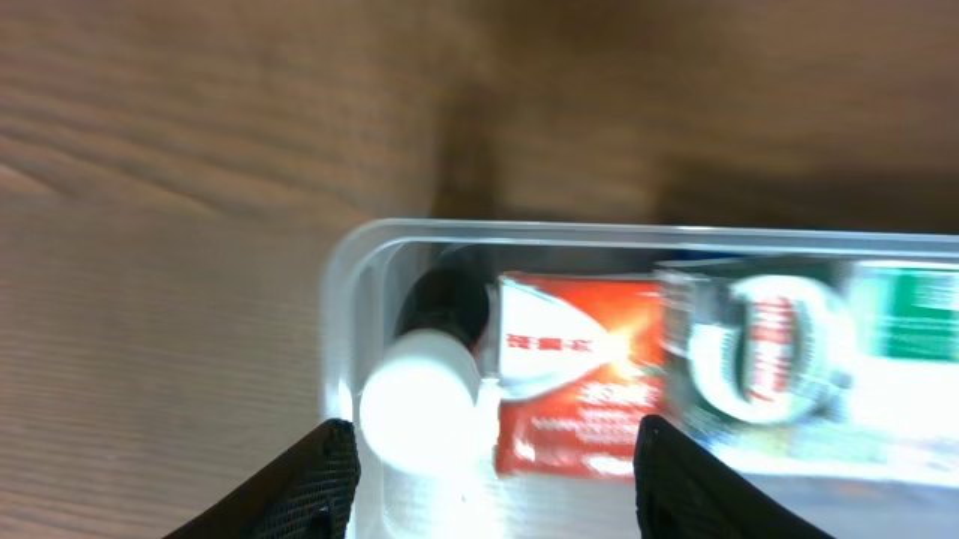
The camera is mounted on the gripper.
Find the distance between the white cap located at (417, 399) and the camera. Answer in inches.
about 4.6 inches

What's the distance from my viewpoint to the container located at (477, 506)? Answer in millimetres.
about 255 millimetres

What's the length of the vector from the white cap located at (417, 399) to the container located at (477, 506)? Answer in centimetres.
about 16.6 centimetres

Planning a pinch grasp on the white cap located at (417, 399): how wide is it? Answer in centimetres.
about 2.8 centimetres

